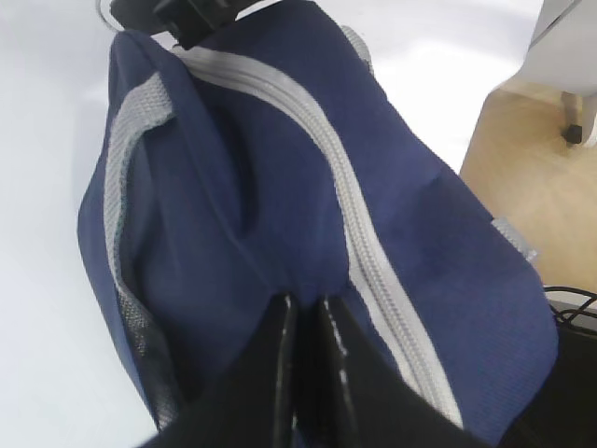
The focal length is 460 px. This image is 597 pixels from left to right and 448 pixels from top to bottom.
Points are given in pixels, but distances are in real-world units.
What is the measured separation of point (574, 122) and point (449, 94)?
3.355 ft

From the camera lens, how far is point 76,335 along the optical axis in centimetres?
34.7

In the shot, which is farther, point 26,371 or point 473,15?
point 473,15

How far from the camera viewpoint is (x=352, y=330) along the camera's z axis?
9.6cm

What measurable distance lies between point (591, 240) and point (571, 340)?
0.709 metres

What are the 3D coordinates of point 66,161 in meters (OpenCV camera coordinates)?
(-0.190, -0.039, 0.379)

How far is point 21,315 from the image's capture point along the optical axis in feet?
1.134

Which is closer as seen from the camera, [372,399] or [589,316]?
[372,399]

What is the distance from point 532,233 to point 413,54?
0.906 meters

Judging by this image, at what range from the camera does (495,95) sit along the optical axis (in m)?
1.260

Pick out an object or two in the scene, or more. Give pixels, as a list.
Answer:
- zipper [345,204]

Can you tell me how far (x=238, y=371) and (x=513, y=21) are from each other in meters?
0.492

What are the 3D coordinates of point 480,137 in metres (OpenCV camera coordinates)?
(0.483, -0.189, 1.223)

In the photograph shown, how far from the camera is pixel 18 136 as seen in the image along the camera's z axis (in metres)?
0.379

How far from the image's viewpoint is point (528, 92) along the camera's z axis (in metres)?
1.274

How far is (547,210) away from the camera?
47.08 inches

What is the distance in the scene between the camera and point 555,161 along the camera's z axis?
123.1 cm

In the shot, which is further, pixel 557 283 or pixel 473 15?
pixel 557 283
